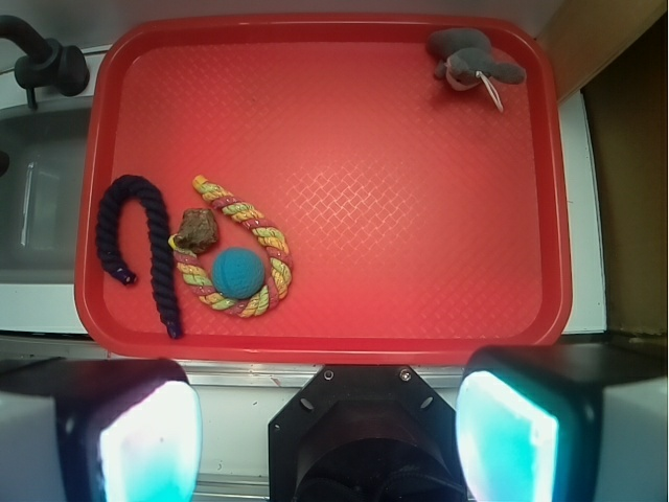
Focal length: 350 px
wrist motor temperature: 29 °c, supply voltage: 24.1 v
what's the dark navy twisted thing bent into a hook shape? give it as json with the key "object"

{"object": "rope"}

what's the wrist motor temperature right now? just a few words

29 °c

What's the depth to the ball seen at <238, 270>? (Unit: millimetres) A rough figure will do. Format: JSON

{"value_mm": 267}

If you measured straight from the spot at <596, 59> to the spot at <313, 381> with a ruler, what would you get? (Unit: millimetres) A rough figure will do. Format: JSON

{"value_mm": 336}

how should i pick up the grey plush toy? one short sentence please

grip it gently around its soft body rather than pulling on the thin white string.

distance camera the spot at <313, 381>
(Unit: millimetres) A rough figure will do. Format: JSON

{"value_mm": 271}

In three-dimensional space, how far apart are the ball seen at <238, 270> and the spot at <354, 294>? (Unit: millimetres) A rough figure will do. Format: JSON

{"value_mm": 97}

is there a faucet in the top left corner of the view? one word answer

yes

